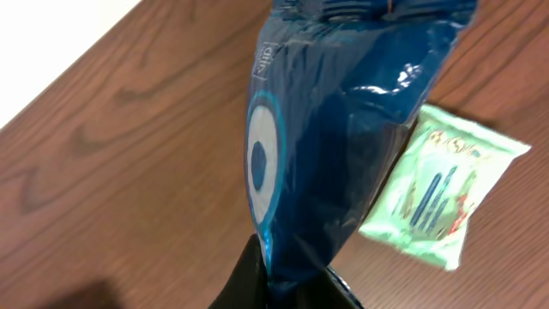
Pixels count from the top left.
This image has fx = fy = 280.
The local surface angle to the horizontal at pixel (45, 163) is 0°.
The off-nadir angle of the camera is 8°.
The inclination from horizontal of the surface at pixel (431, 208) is 13°.
